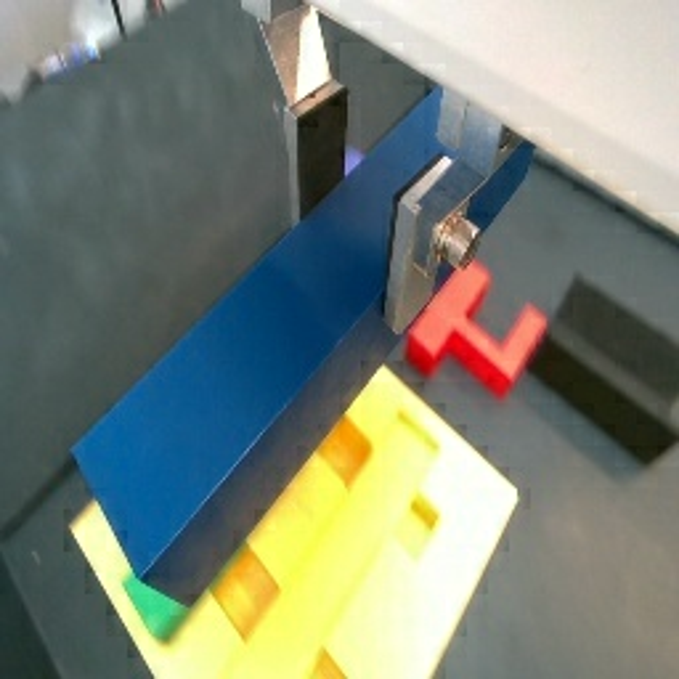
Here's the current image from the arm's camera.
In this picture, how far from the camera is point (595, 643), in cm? 30.7 cm.
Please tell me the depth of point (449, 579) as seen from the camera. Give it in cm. 27.7 cm.
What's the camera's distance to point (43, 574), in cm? 33.1 cm.
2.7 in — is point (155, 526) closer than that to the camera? No.
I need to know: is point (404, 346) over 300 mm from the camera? Yes.
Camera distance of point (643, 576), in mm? 326 mm.
